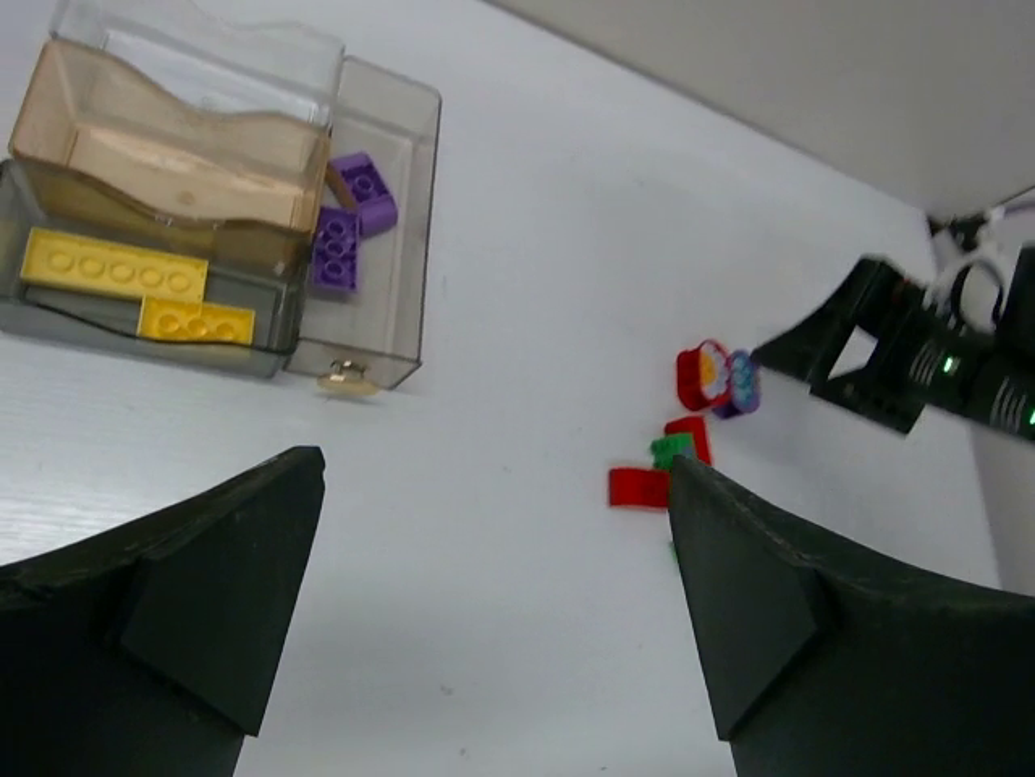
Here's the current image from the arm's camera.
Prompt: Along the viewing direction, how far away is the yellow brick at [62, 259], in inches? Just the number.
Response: 14.7

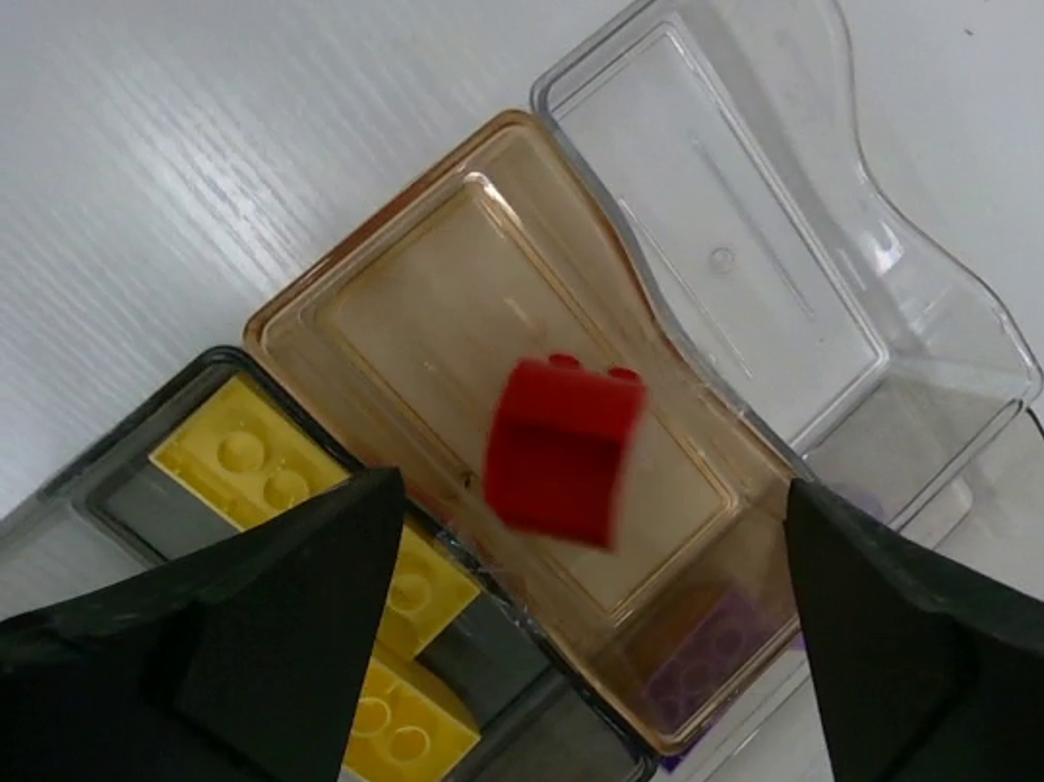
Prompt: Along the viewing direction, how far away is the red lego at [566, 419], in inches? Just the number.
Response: 8.4

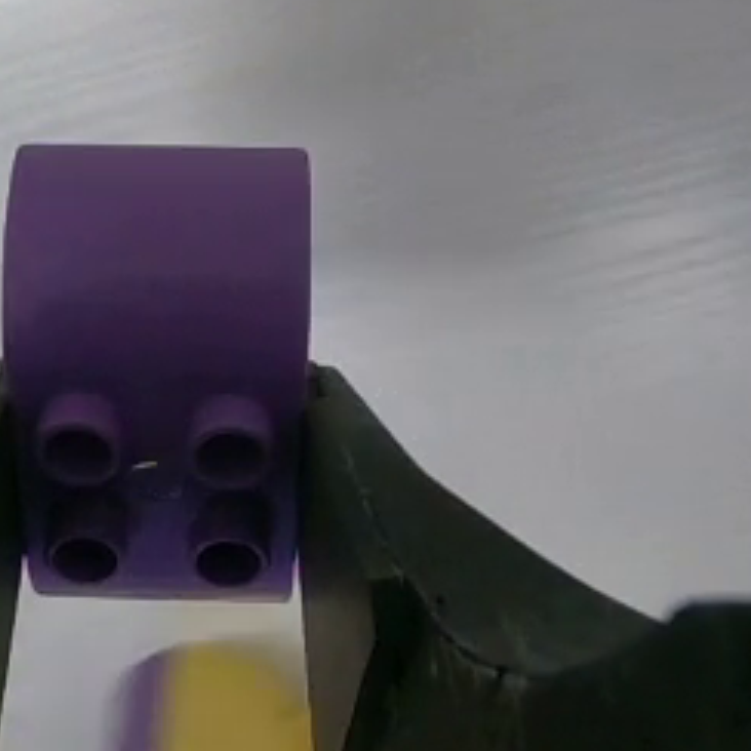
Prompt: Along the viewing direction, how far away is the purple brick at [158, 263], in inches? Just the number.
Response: 4.7

